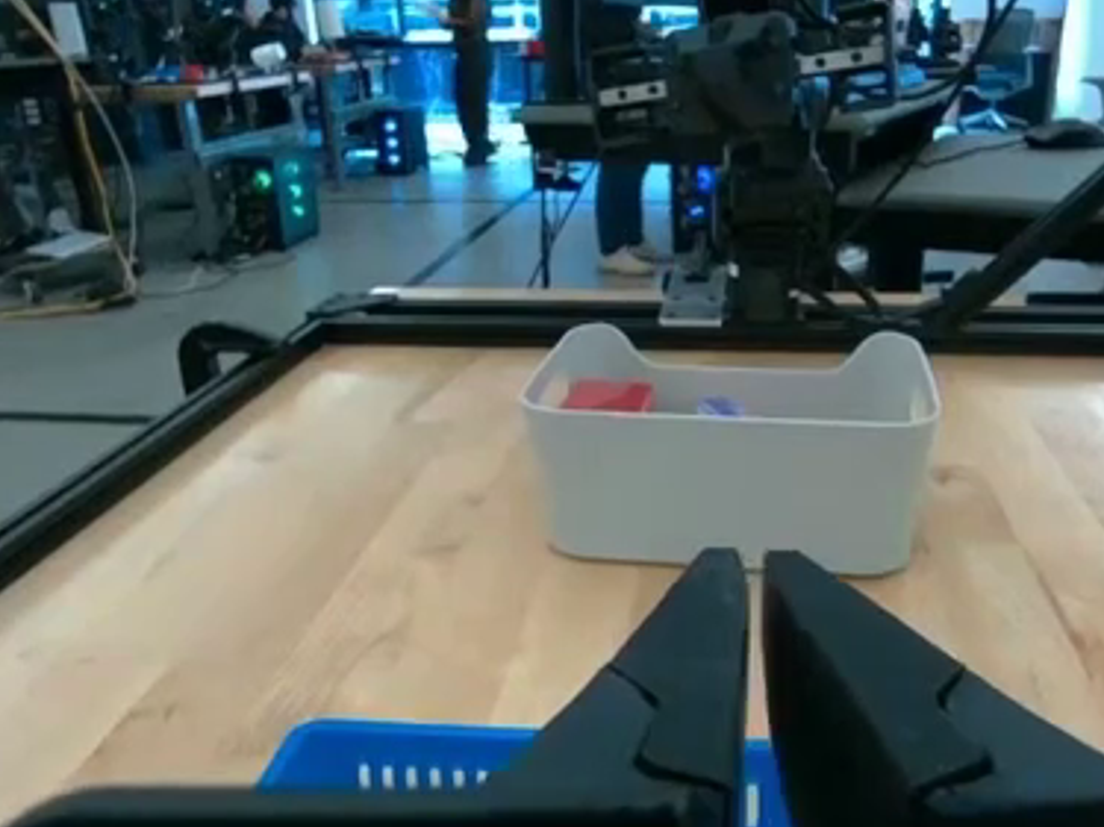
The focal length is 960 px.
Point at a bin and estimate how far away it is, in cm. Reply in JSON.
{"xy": [734, 442], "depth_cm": 42.9}
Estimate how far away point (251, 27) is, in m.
4.002
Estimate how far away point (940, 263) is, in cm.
109.0
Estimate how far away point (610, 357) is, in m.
0.566
